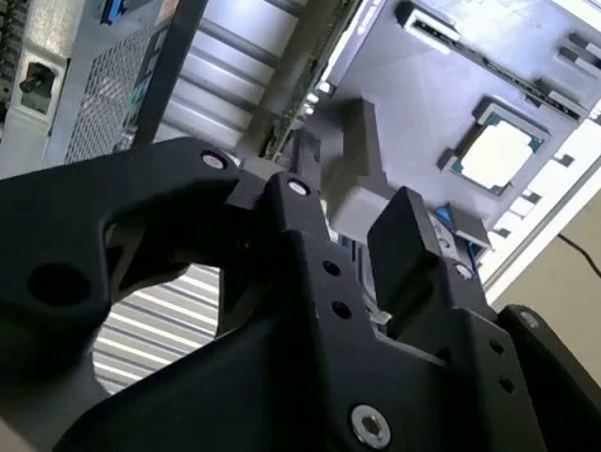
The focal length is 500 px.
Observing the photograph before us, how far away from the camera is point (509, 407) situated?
0.254 feet

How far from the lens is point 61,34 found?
0.590 feet

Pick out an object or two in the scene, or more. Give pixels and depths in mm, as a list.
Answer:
- gpu [343, 23]: 261 mm

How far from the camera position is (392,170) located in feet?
1.256

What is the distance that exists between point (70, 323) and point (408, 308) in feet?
0.262

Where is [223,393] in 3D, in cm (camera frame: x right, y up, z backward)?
(-1.0, -2.2, -6.7)

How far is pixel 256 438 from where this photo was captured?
64 mm

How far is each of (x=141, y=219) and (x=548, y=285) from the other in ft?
5.278

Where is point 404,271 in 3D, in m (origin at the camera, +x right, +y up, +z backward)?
(0.026, -0.011, -0.126)

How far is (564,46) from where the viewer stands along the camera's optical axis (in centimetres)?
32.1

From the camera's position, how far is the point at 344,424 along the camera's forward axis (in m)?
0.061

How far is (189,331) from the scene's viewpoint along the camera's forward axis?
512mm

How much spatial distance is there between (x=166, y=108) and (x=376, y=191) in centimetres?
20.0

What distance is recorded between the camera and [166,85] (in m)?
0.345

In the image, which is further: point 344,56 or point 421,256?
point 344,56

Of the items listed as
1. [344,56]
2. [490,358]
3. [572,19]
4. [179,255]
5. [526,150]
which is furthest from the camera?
[526,150]

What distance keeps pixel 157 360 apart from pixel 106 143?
0.297m

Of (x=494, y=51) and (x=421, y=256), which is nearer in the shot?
(x=421, y=256)
